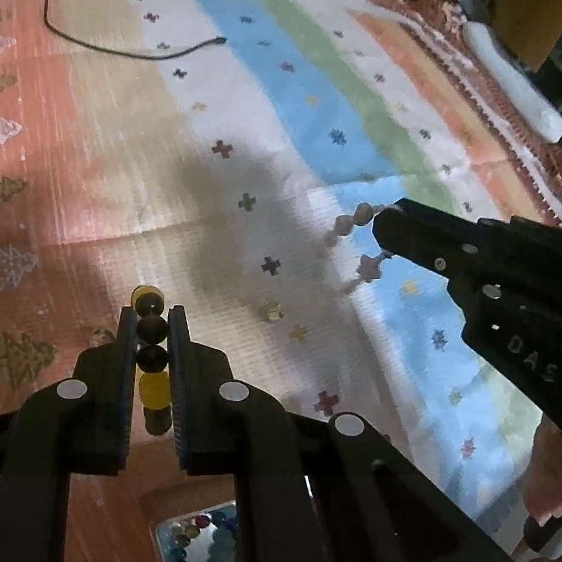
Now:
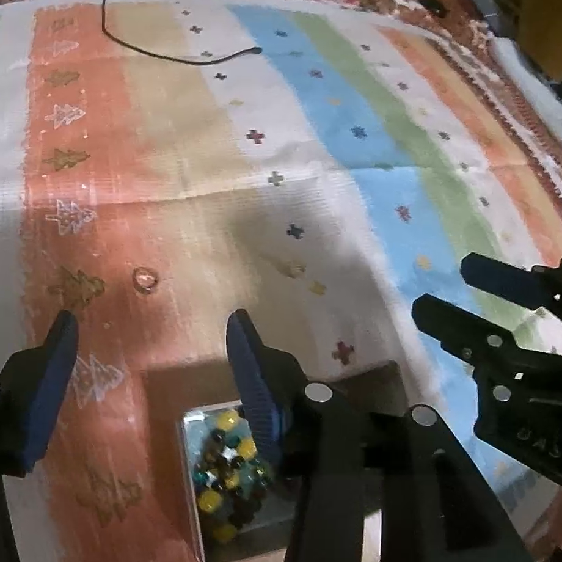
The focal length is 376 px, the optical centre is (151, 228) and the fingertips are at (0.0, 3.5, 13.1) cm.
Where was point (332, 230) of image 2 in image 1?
[312, 261]
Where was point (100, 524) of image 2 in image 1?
out of view
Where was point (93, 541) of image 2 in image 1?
out of view
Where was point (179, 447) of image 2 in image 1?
[151, 537]
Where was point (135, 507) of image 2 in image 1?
out of view
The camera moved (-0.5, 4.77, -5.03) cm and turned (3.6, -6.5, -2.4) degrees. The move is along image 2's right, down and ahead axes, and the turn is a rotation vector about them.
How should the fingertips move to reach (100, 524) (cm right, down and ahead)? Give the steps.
Same point in image 1: out of view, so can't triangulate
Depth: about 17.4 cm
Right of the camera: about -3.1 cm
Down from the camera: about 17.9 cm
Offset = (right, down, depth) - fingertips = (-3.1, 17.9, 17.4) - (0.0, 3.5, 13.1) = (-3.1, 14.4, 4.3) cm
Is that point where the fingertips would close? no
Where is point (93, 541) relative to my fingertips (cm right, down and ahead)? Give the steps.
Same point in image 1: out of view, so can't triangulate
Depth: about 16.7 cm
Right of the camera: about -3.5 cm
Down from the camera: about 19.0 cm
Offset = (right, down, depth) - fingertips = (-3.5, 19.0, 16.7) - (0.0, 3.5, 13.1) = (-3.5, 15.5, 3.6) cm
Is that point where the fingertips would close? no
